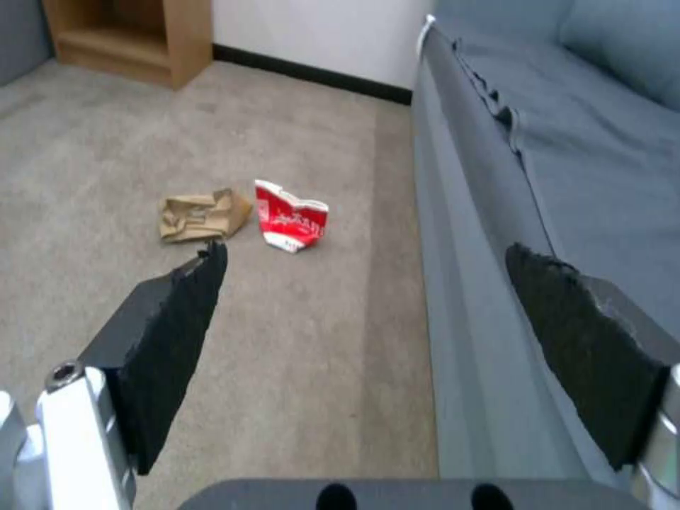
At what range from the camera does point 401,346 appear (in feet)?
2.042

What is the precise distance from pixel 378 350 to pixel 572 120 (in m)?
0.404

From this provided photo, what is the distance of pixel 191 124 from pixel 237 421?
0.773 meters

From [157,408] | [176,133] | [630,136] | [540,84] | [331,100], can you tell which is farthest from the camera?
[331,100]

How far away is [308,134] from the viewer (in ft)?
3.644

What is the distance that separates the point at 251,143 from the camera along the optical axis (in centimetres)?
100.9

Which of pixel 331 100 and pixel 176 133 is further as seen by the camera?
pixel 331 100

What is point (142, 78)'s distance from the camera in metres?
1.150

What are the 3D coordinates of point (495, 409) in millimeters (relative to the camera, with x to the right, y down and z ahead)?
(133, 100, 295)

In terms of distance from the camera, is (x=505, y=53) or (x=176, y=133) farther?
(x=176, y=133)

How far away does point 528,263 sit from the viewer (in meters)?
0.113

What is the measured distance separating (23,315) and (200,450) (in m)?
0.343

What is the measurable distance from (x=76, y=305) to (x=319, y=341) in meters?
0.403

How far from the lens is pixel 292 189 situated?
2.913 ft

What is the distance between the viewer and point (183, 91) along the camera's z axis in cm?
116.4

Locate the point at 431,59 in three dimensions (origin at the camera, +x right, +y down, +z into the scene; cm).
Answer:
(22.6, -36.9, 85.6)

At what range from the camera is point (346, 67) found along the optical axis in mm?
1388

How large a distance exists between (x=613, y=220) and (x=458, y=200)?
0.188m

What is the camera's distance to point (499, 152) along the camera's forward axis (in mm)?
409

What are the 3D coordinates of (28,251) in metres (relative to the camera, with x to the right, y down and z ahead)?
(-0.565, -0.005, 0.616)

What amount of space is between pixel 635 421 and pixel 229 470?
1.518ft

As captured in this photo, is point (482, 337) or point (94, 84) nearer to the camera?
point (482, 337)

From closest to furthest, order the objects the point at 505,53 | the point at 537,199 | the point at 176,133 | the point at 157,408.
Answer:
the point at 157,408
the point at 537,199
the point at 505,53
the point at 176,133
